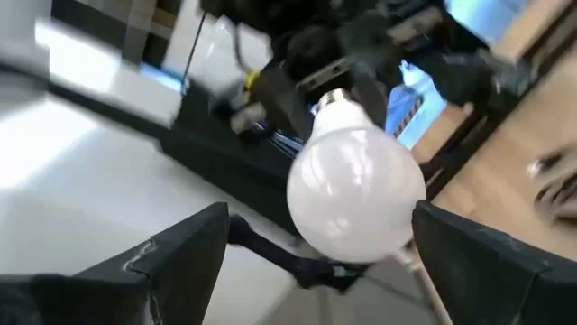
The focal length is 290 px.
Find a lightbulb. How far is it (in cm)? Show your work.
Location: (355, 188)
Edges: (305, 147), (406, 241)
Size in the image = sqrt((406 - 305)^2 + (241 - 147)^2) = 138 px
Physical size: about 5.5 cm
Distance = focal length * physical size / size in the image = 290 * 5.5 / 138 = 11.6 cm
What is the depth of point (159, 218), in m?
2.789
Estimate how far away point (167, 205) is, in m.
2.901
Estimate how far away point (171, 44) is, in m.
2.955
